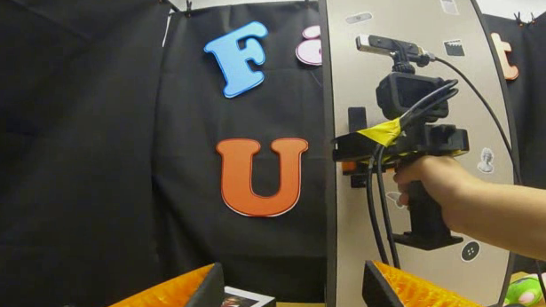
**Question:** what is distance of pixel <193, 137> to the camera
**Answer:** 38.3 in.

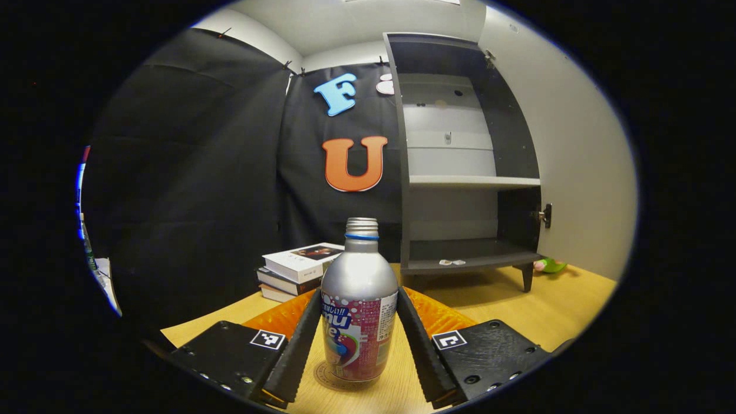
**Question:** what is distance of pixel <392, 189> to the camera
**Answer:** 30.1 in.

